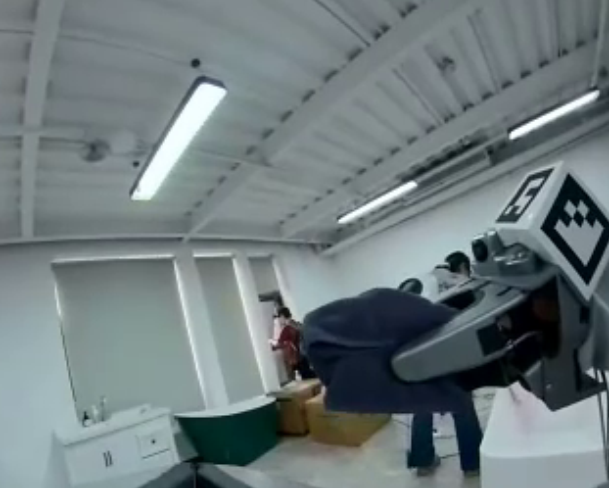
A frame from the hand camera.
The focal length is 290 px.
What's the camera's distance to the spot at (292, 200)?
about 4.15 m
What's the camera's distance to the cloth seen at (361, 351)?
about 0.22 m
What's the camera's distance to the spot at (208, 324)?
about 3.35 m
